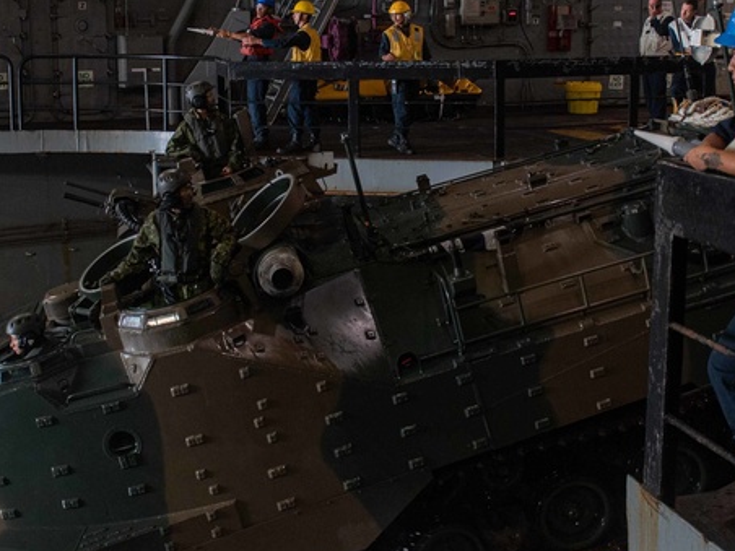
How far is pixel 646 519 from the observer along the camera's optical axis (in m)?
2.82

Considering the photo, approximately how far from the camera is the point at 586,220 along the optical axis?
6.40 meters

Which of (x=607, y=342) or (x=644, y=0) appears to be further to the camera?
(x=644, y=0)

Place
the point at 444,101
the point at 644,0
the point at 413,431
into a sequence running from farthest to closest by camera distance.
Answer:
the point at 644,0 → the point at 444,101 → the point at 413,431

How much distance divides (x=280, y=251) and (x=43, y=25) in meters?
8.13

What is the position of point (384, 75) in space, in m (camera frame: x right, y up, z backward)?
(0.14, 1.63, -8.09)

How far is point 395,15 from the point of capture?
1074cm

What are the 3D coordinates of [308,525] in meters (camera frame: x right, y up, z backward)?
(-0.35, -1.46, -6.14)

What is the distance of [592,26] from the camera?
1479 cm

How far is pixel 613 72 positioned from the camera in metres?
7.69

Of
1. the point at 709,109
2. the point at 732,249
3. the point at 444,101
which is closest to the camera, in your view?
the point at 732,249

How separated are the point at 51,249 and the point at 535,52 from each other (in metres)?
7.31

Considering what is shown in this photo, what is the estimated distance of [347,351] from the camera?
19.7 ft

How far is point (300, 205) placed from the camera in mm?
6375

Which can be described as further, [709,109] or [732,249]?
[709,109]

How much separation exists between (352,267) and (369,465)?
1.17m

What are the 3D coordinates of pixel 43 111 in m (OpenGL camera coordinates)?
(-4.17, 2.12, -12.86)

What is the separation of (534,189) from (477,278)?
848 millimetres

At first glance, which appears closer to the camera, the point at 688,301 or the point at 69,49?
the point at 688,301

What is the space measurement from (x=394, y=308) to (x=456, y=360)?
1.55ft

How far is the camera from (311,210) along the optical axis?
671 cm

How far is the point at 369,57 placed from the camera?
13.6 m

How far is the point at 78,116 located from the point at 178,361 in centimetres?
778
